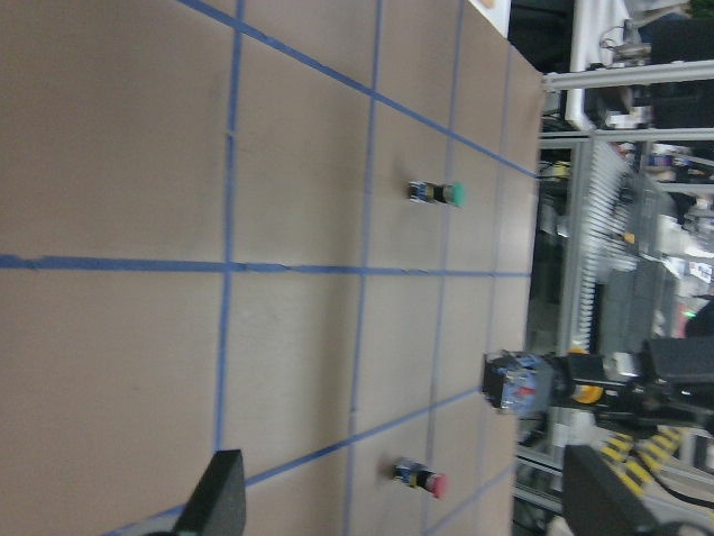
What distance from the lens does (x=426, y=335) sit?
873 millimetres

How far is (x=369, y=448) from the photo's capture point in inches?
30.39

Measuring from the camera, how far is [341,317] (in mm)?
701

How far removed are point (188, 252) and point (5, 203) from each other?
156mm

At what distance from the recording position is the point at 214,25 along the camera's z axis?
1.653 ft

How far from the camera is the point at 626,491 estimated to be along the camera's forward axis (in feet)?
0.36

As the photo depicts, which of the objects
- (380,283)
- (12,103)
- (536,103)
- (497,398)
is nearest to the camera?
(12,103)

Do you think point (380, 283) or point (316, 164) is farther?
point (380, 283)

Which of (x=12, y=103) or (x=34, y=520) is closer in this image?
(x=12, y=103)

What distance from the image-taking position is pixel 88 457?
44.0cm

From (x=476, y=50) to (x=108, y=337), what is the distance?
77.3cm

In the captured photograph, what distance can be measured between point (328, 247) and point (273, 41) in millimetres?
246

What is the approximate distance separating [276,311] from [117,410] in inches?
7.92

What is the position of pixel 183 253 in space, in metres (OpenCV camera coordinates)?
(-0.163, -0.014, 0.496)

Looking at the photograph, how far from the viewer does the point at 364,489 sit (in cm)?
76.8

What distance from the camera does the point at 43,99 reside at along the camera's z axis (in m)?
0.39

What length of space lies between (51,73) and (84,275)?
6.11 inches

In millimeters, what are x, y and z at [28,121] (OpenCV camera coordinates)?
(-240, -107, 386)

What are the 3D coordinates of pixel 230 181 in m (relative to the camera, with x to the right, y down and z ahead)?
(-0.128, -0.087, 0.533)

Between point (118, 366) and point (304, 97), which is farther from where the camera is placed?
point (304, 97)

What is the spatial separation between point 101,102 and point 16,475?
296 mm

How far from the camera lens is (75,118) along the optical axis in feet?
1.35

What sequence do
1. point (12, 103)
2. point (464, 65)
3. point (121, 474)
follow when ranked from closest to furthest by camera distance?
point (12, 103) → point (121, 474) → point (464, 65)
